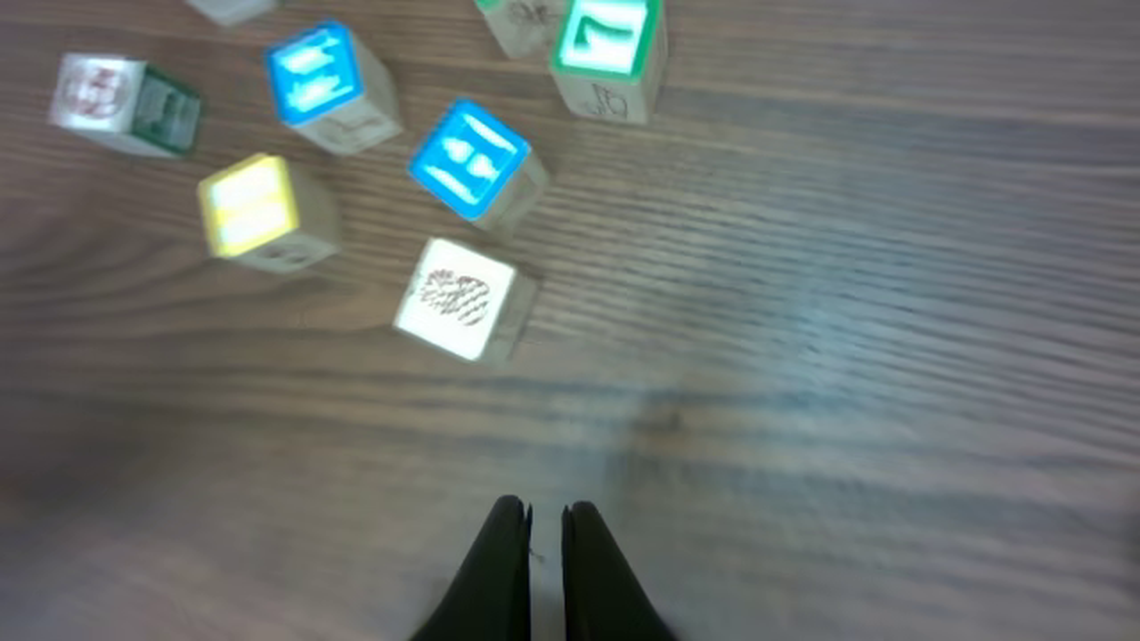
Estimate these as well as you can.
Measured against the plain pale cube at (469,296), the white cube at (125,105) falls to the left in the image.
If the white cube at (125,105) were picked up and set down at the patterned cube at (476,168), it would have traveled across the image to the right.
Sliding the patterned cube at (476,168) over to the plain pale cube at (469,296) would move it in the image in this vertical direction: down.
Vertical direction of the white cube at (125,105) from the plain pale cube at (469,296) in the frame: up
